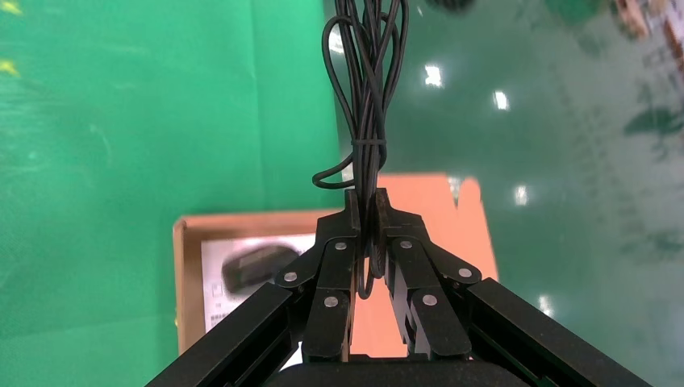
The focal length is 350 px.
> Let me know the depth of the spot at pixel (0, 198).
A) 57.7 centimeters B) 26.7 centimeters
B)
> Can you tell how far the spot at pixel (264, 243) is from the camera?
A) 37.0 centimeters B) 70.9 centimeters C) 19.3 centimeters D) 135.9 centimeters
A)
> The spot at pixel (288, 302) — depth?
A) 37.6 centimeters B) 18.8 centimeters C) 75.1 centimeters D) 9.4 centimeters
D)
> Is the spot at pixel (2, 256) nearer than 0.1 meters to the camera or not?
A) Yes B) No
B)
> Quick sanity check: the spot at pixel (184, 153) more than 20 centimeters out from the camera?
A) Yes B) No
A)
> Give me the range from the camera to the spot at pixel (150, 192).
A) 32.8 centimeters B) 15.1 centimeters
A)
